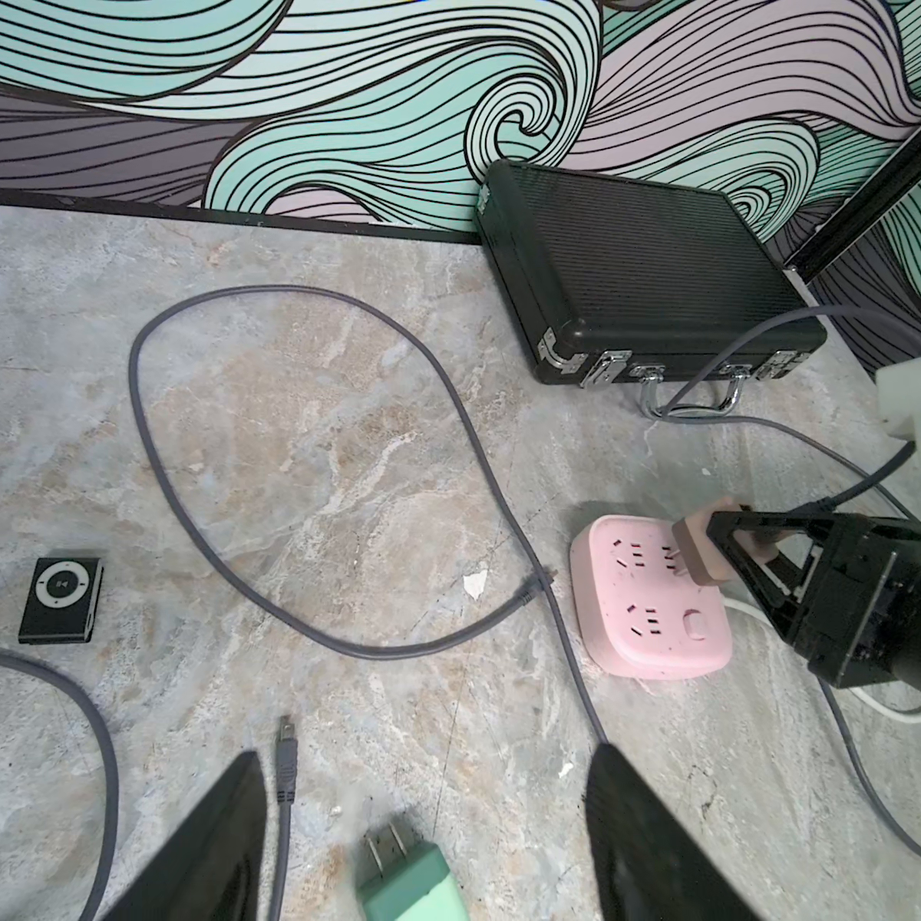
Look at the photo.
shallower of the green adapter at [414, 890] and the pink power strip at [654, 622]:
green adapter
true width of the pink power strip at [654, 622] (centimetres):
9.4
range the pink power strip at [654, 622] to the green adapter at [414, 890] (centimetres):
19.8
